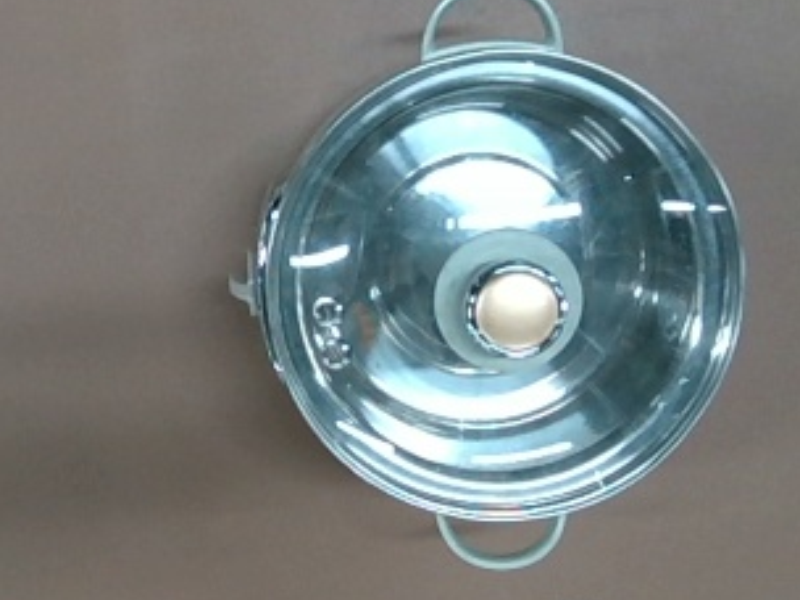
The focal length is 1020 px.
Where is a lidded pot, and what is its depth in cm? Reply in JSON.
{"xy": [514, 306], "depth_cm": 46.6}
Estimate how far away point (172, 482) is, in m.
0.671
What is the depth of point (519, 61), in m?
0.506
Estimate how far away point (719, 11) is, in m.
0.618
